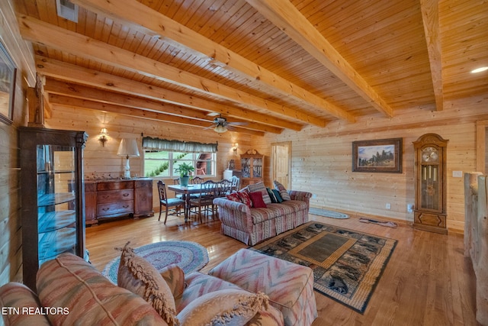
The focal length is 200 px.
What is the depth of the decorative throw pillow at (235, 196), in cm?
343.9
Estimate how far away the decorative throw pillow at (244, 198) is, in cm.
352.9
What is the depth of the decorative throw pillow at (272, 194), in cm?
403.1
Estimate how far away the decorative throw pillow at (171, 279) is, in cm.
128.3
